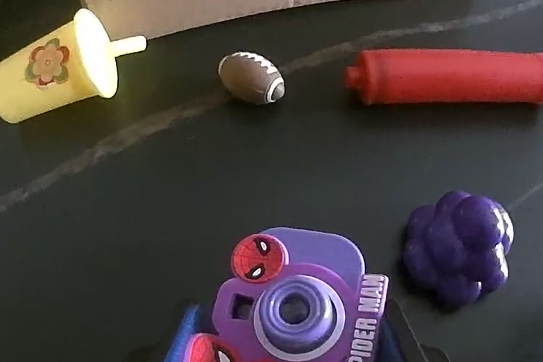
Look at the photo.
> gripper aperture needed for the small brown toy football? Reply in plain English.
Just about 27 mm.
> camera to the dark veined tabletop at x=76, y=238 distance pls
Reply in plain English.
Estimated at 150 mm.
> What is the true 3D distance from the yellow lidded toy cup at x=50, y=74 to the dark veined tabletop? Reply in plain English.
The distance is about 71 mm.
